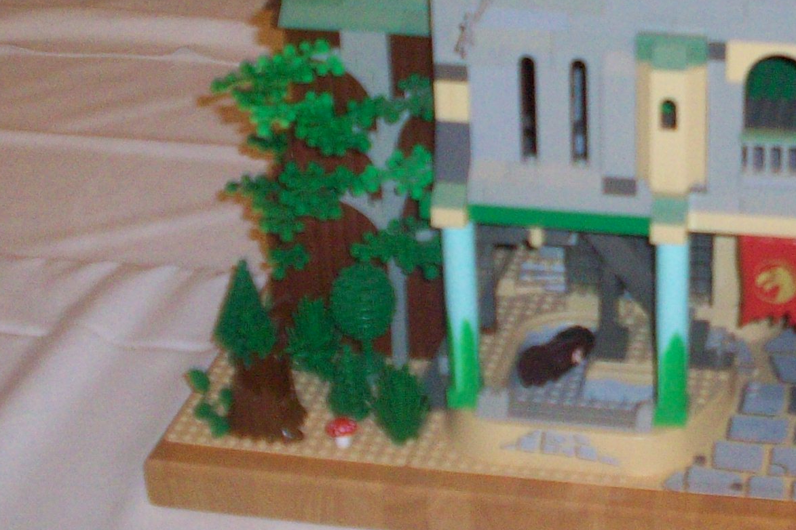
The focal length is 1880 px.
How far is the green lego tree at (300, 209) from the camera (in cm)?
95.1
